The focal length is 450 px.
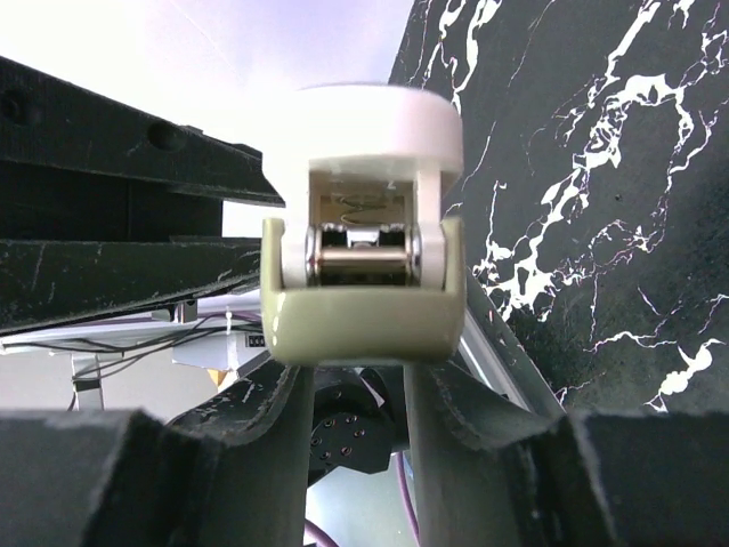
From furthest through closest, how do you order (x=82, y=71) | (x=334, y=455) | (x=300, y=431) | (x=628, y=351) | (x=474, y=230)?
(x=82, y=71)
(x=474, y=230)
(x=334, y=455)
(x=628, y=351)
(x=300, y=431)

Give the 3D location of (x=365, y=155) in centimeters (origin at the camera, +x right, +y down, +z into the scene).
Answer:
(0.0, -2.1, 7.9)

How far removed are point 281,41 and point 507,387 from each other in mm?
363

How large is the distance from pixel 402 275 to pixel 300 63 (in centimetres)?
41.5

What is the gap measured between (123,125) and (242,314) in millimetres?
549

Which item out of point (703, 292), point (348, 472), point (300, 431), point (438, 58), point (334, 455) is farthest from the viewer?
point (348, 472)

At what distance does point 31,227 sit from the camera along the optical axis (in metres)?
0.118

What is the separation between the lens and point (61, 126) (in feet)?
0.360

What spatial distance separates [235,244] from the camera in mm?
137

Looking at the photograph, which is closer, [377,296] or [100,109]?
[377,296]

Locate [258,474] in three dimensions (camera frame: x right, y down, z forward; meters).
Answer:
(-0.017, 0.032, 0.070)

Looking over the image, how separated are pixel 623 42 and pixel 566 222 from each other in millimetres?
90

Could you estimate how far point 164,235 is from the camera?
0.156 meters

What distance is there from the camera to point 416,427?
4.77 inches

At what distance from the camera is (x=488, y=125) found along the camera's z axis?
30.2 cm

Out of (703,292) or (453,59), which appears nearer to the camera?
(703,292)

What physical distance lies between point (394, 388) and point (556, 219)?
148 mm

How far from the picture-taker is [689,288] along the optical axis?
0.190m

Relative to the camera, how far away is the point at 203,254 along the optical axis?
13.2 cm

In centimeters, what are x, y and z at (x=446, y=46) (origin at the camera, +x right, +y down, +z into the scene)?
(6.3, -17.4, 34.2)

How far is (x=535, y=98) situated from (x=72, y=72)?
383 millimetres

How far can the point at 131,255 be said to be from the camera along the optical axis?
12.1 centimetres

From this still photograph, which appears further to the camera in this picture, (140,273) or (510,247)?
(510,247)
